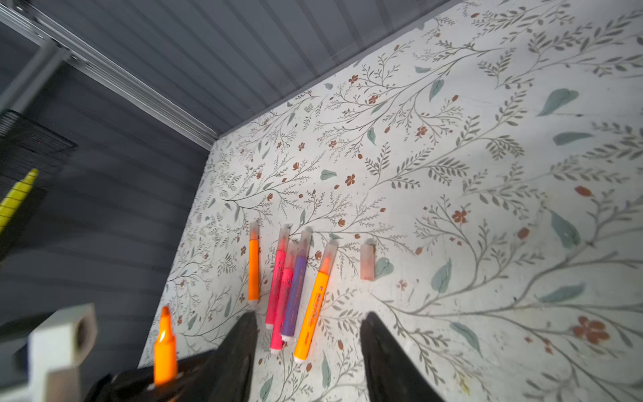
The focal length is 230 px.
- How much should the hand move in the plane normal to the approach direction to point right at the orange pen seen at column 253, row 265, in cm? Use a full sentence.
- To line the gripper up with the orange pen seen at column 253, row 265 in its own frame, it should move 9cm to the left and 17cm down.
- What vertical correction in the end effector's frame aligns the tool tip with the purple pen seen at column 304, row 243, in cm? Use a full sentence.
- For the arm to point straight at the purple pen seen at column 304, row 243, its up/down shift in the gripper's frame is 11cm down.
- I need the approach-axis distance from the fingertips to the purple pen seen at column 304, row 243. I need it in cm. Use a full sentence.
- Along where the gripper points, the separation between its tips and the purple pen seen at column 304, row 243 is 20cm.
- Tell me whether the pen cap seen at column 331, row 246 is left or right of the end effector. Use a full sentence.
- To line up with the pen cap seen at column 331, row 246, the gripper must shift right.
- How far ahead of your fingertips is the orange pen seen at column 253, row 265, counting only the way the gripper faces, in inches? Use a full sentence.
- Ignoring sideways offset, the orange pen seen at column 253, row 265 is ahead of the fingertips along the approach axis by 9in.
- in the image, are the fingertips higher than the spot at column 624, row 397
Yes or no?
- Yes.
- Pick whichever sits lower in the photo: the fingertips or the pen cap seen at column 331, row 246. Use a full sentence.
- The fingertips are lower in the photo.
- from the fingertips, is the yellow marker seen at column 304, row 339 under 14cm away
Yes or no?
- no
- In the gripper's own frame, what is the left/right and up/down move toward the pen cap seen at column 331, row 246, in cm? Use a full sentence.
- The sideways and vertical offset from the gripper's axis to the pen cap seen at column 331, row 246 is 3cm to the right and 10cm down.
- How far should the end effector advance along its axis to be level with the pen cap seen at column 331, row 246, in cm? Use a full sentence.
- The forward distance from the fingertips along the gripper's axis to the pen cap seen at column 331, row 246 is 17cm.
